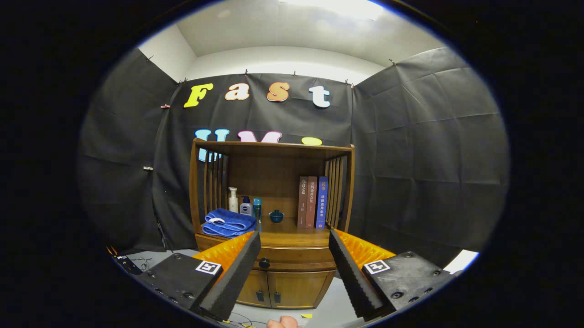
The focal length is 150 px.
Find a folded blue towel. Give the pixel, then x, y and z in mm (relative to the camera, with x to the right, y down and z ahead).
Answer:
[228,223], at (-248, 224, 475)

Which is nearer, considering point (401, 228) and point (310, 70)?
point (401, 228)

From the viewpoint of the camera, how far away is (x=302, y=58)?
136.9 cm

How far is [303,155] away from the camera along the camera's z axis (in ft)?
2.107

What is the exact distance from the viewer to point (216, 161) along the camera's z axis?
621 millimetres

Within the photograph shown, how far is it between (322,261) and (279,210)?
41.4 cm

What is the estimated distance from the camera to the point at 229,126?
1124 millimetres

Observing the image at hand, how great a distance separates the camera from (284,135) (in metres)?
1.164

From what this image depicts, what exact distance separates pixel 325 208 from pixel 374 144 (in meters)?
0.733

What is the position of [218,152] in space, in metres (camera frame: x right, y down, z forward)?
(-0.364, -0.093, 0.630)

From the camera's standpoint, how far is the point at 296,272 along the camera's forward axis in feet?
1.336

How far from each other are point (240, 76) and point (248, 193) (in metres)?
1.396

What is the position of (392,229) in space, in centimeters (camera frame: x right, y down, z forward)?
(59.6, 42.3, 71.8)

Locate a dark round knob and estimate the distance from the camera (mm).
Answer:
(264, 263), 381 mm

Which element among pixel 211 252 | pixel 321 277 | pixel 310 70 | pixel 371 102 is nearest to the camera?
pixel 211 252

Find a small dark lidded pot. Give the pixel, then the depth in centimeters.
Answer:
[276, 216], 66.2 centimeters

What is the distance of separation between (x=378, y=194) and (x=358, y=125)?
2.278 feet

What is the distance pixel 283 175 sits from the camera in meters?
0.788

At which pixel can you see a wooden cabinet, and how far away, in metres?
(273, 191), 0.782 metres

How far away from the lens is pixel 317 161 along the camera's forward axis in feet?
2.627

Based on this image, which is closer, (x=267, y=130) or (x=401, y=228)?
(x=401, y=228)

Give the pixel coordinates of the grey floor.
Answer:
[333,305]
